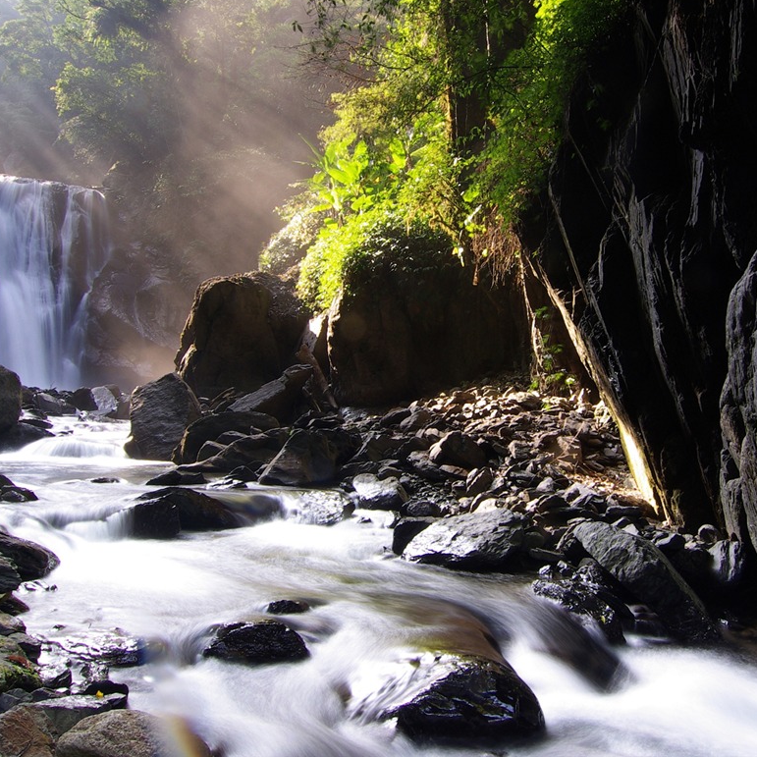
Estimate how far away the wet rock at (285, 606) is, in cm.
563.3
